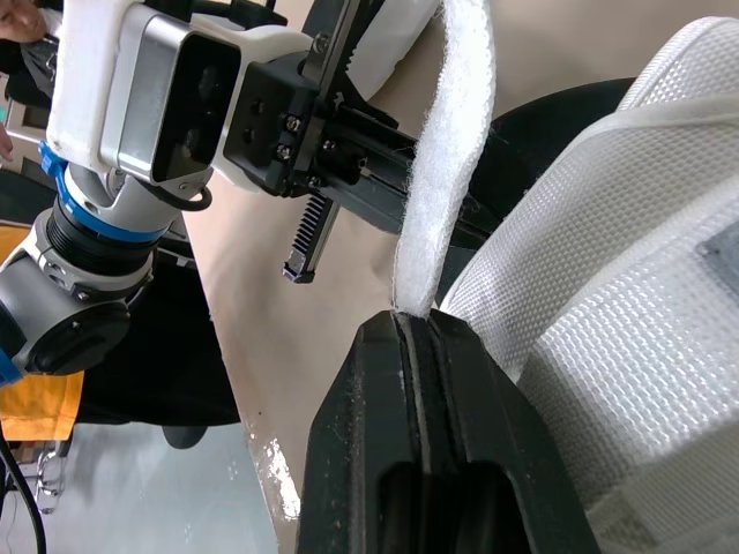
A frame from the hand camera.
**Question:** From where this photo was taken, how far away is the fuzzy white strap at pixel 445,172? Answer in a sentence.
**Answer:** The fuzzy white strap at pixel 445,172 sits about 7.9 cm away.

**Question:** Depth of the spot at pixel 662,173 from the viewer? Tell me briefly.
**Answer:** 8.6 cm from the camera.

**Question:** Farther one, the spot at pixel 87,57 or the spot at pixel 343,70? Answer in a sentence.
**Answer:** The spot at pixel 343,70 is the more distant one.

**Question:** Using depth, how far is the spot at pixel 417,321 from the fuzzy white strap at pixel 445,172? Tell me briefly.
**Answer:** About 2.6 cm.

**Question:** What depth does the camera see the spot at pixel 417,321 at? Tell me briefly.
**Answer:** Roughly 8.0 cm.

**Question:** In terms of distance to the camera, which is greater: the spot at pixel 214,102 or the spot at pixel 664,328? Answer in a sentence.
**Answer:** The spot at pixel 214,102, it's more distant.

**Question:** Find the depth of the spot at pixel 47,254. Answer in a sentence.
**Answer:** The depth is 24.4 cm.

